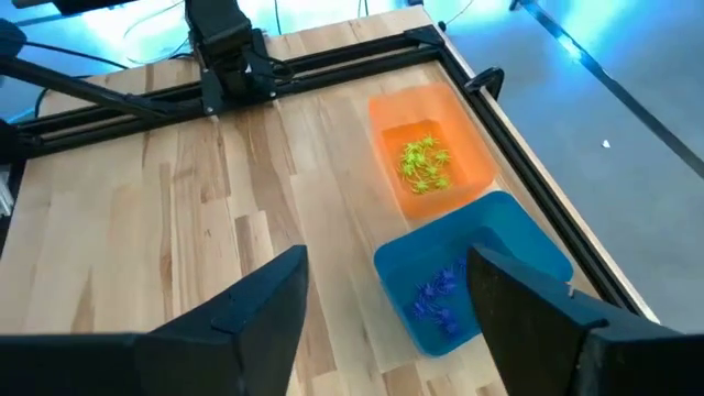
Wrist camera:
- far object the point at (651,231) vs the point at (50,307): the point at (651,231)
- depth reading for the point at (537,39): 2.08 m
- depth of the teal bin at pixel (530,235): 0.41 m
- foreground pick, the point at (674,21) vs the green spiders at pixel (424,164): the green spiders at pixel (424,164)
- the point at (460,29) compared to the point at (39,326), nearer: the point at (39,326)
